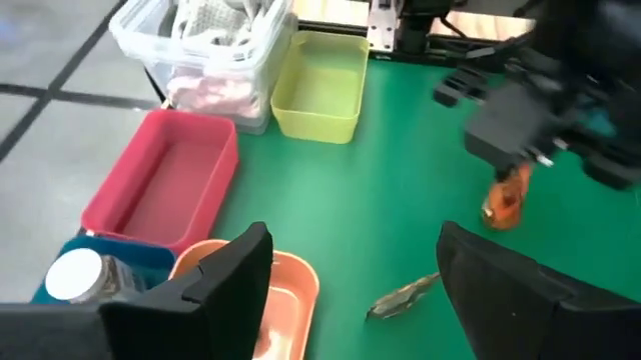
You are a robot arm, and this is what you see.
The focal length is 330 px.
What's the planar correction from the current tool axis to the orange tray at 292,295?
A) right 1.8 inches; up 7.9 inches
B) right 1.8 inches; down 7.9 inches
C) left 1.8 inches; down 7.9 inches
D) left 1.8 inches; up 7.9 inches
C)
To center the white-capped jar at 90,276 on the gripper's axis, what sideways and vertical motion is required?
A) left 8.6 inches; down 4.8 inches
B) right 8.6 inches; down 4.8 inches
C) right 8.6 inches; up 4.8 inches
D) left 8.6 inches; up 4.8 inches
A)
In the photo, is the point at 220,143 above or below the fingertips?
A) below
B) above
B)
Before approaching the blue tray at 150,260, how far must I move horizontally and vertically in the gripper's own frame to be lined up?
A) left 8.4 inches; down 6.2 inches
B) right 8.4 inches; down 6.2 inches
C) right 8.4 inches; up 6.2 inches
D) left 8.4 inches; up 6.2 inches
A)
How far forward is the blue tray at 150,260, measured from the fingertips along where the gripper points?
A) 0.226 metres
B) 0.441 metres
A)
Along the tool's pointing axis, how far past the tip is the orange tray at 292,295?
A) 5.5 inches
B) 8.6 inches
B)
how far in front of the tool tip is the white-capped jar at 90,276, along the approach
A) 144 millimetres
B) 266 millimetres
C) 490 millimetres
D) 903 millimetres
A)
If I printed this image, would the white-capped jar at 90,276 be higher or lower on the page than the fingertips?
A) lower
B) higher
A)
